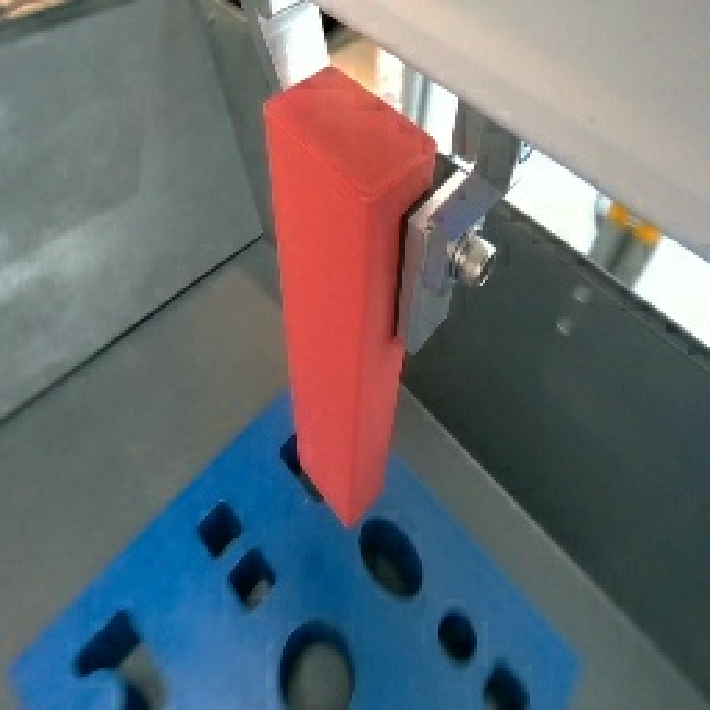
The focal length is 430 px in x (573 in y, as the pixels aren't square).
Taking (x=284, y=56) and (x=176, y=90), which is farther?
(x=176, y=90)

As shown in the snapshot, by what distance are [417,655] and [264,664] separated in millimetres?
86

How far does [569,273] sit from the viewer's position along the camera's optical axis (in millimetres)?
276

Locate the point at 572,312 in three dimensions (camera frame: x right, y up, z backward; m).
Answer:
(0.147, 0.021, -0.281)

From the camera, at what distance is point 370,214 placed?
0.108 meters

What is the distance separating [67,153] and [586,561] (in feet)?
1.644

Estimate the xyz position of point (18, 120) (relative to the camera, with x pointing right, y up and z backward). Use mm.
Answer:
(-282, 151, -368)

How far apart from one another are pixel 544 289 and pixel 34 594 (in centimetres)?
38.3

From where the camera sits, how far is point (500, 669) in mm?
248

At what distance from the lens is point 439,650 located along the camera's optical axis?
9.74 inches

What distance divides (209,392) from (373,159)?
30.9 centimetres

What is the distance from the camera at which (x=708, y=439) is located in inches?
9.72

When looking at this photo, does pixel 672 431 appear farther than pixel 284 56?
Yes

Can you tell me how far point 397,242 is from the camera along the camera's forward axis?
120 millimetres

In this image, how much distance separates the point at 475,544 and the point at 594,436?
0.329ft

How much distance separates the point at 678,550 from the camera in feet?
0.900

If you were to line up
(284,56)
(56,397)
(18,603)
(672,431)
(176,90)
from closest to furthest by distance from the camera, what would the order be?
(284,56), (672,431), (18,603), (56,397), (176,90)

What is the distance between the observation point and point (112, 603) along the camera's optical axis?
0.822ft

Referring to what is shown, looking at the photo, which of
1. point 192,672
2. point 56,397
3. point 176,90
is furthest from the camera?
point 176,90

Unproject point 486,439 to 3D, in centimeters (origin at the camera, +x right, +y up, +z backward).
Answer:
(11.3, -5.2, -35.1)

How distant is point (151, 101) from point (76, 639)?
35.9 centimetres

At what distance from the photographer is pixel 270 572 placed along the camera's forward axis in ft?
0.890

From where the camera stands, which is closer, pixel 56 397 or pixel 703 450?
pixel 703 450
